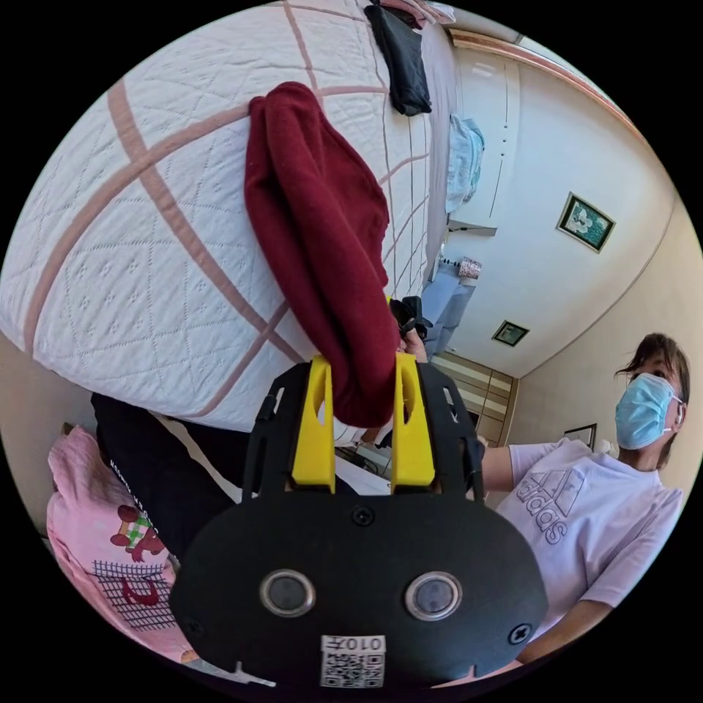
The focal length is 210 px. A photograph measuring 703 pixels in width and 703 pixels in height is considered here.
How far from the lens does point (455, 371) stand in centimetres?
383.1

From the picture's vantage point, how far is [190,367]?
0.134 metres

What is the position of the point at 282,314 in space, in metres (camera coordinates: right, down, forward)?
(-0.071, -0.044, 0.194)

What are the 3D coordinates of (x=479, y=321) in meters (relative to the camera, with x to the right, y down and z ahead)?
(1.879, -0.567, 2.716)

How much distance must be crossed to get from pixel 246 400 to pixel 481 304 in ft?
9.813

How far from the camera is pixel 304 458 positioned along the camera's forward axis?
0.068 metres

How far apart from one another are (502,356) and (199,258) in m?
4.107

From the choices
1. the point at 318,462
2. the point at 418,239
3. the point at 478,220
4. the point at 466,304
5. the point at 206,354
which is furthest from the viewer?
the point at 466,304

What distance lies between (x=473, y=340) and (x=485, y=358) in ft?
2.012

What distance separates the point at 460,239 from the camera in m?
1.773

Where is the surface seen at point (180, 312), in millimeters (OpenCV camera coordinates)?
(-119, -32, 108)

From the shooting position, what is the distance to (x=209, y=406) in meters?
0.169

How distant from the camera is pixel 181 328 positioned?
11.4 centimetres

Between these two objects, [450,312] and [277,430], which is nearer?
[277,430]

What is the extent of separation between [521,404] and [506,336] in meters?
1.398

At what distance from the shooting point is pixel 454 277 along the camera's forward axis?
2060 millimetres

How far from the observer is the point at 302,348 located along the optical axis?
0.247m

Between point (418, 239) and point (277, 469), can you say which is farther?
point (418, 239)

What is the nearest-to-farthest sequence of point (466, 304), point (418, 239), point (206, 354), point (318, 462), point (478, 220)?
point (318, 462) < point (206, 354) < point (418, 239) < point (478, 220) < point (466, 304)

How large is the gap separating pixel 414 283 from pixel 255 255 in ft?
2.764

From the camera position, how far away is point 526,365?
294.9cm

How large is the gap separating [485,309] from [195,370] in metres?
3.111

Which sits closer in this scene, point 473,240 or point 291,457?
point 291,457
